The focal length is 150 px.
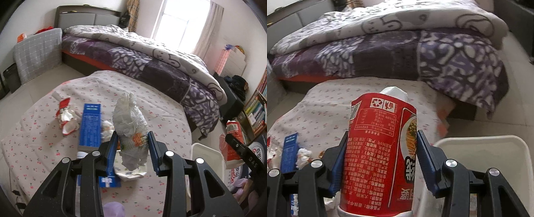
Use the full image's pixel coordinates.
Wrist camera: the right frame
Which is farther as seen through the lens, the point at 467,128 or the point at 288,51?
the point at 288,51

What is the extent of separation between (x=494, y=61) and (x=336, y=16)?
2.00 m

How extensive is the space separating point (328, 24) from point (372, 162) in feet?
6.01

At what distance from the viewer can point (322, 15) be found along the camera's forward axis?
163.1 centimetres

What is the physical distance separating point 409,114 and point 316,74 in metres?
0.80

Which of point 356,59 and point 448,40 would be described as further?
point 356,59

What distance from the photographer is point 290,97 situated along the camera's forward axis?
1174 millimetres

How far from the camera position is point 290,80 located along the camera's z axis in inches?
39.07

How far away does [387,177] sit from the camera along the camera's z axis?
8.0cm

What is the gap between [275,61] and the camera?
1.07 meters

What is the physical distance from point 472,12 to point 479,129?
0.46 metres

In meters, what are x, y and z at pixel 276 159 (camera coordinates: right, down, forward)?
(-0.345, 0.155, 0.305)

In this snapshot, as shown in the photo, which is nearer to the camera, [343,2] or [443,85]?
[443,85]

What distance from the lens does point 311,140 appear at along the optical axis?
1.234 feet

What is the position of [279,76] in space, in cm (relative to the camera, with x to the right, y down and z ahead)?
(-113.3, -28.6, 106.6)

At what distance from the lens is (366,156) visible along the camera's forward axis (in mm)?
82

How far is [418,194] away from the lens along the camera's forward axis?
235mm
